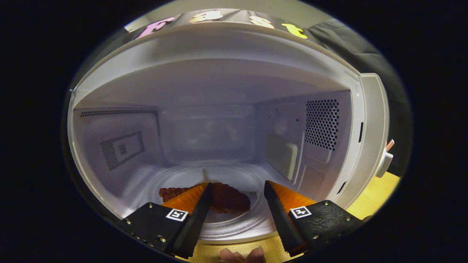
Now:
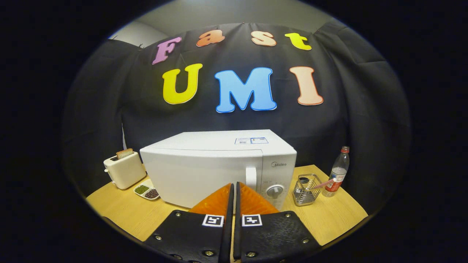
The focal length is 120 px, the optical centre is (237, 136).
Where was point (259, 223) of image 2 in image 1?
on the gripper
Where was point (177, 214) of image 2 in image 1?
on the gripper
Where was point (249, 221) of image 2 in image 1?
on the gripper
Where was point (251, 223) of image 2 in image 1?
on the gripper
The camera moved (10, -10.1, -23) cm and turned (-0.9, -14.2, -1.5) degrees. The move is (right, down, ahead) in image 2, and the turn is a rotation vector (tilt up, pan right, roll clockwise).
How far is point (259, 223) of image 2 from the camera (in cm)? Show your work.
In image 1: it moves with the camera, so can't triangulate
Estimated depth: about 5.9 cm
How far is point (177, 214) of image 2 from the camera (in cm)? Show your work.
In image 1: it moves with the camera, so can't triangulate
Estimated depth: about 6.2 cm
